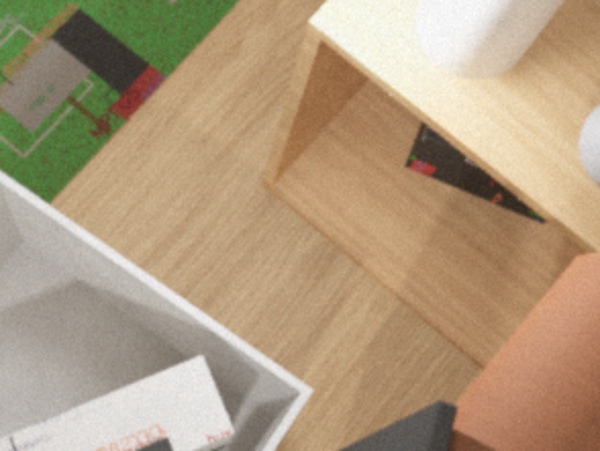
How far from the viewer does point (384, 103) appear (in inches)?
38.67

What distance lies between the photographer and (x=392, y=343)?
93.8 cm

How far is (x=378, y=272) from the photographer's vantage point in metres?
0.941

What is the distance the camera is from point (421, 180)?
3.174 feet

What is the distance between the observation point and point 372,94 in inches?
38.69
